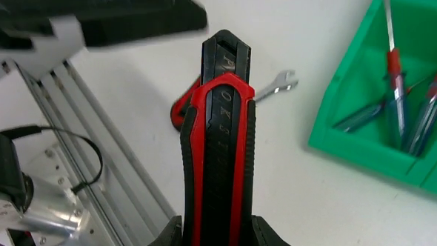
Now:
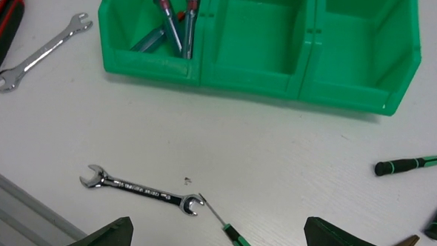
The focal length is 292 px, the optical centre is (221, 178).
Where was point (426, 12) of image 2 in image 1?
out of view
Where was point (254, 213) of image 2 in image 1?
out of view
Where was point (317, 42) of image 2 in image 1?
out of view
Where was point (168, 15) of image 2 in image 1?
[397, 97]
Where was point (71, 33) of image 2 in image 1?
[276, 91]
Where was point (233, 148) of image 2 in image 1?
out of view
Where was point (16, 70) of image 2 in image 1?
hidden
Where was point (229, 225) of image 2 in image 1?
out of view
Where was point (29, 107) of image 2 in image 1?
hidden
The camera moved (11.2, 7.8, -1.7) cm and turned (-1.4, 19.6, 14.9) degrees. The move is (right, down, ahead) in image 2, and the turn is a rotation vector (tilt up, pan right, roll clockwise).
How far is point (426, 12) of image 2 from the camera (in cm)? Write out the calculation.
Match in image 1: out of view, so can't triangulate
Estimated depth ≈ 43.5 cm
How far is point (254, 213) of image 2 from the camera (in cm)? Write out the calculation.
Match in image 1: out of view, so can't triangulate
Estimated depth ≈ 34.1 cm
